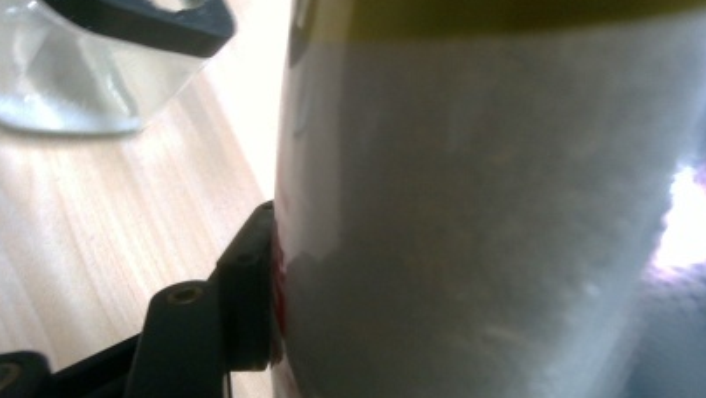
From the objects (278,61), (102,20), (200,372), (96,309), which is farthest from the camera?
(278,61)

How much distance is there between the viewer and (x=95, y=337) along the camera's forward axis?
0.496 feet

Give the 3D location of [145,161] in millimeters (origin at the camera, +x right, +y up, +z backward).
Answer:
(-110, 20, -202)

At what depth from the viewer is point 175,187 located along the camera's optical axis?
0.21 meters

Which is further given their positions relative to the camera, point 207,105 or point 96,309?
point 207,105

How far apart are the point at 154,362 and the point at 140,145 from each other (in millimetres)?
181

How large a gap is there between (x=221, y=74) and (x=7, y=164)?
0.15 meters

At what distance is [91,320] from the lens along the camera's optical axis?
0.502 ft

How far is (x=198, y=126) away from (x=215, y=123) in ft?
0.05

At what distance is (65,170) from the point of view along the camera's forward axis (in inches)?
6.68

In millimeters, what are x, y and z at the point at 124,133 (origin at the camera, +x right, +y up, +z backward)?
(-120, 34, -200)

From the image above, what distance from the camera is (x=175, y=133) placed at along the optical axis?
22.5 centimetres

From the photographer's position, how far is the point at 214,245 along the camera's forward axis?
213 millimetres

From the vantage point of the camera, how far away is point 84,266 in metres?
0.16

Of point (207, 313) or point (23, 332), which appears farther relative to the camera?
point (23, 332)

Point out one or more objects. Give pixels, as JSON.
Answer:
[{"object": "pouch wall", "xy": [512, 250]}]

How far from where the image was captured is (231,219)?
231mm

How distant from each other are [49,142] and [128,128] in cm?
3.8
